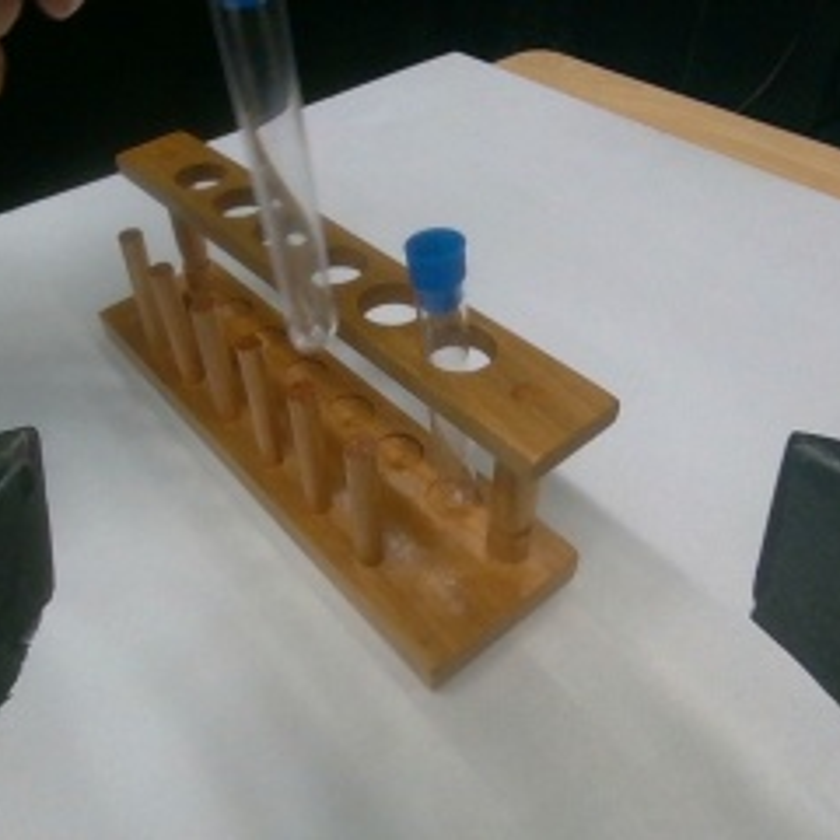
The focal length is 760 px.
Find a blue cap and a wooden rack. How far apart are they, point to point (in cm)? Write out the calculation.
Blue cap: pixel (435, 246), depth ≈ 20.1 cm
Wooden rack: pixel (442, 565), depth ≈ 25.6 cm
Gap in the image plane ≈ 9.5 cm
Depth gap = 25.6 − 20.1 = 5.5 cm
Distance = √(gap in the image plane² + depth gap²) = √(9.5² + 5.5²) = 11.0 cm
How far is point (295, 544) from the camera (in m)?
0.283
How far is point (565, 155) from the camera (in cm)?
48.3
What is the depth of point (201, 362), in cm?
32.2
